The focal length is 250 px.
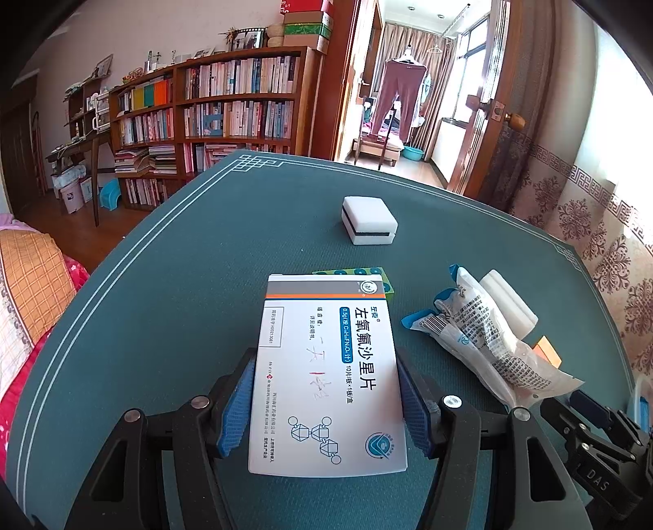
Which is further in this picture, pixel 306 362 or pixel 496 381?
pixel 496 381

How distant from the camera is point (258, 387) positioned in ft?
0.325

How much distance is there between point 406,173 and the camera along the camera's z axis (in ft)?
9.753

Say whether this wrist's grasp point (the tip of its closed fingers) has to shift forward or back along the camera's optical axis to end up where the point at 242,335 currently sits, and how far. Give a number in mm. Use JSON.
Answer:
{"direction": "forward", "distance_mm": 36}

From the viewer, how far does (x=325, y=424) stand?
0.091 m

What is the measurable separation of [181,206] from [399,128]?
8.618 feet

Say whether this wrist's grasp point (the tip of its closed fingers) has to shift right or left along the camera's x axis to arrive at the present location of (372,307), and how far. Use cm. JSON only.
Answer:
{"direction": "right", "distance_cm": 2.2}

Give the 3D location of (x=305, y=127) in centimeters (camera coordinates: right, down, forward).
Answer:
(-12.0, -82.9, 111.5)

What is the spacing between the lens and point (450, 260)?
258 millimetres

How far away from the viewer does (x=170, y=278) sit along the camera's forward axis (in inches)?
7.50

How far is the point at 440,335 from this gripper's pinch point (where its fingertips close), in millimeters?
86

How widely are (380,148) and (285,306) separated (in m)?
3.317

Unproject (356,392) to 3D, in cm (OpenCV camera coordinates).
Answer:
(1.2, 4.5, 10.0)

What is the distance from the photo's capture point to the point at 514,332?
154 mm

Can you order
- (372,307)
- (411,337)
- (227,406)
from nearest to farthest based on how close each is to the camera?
(227,406), (372,307), (411,337)

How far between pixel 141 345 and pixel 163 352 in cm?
2.2

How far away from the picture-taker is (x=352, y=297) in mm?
129

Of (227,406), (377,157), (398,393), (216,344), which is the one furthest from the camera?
(377,157)

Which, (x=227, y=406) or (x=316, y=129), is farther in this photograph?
(x=316, y=129)

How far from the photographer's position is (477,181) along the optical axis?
0.566m

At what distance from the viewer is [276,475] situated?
0.251 ft

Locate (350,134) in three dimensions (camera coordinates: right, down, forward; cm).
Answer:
(26.3, -180.8, 259.1)

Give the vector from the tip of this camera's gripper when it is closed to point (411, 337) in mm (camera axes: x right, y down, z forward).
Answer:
(64, 4, 52)

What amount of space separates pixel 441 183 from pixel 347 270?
3.438m

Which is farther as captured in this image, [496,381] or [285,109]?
[285,109]

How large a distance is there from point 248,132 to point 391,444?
1463 millimetres

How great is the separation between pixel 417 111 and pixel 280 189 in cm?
263.3
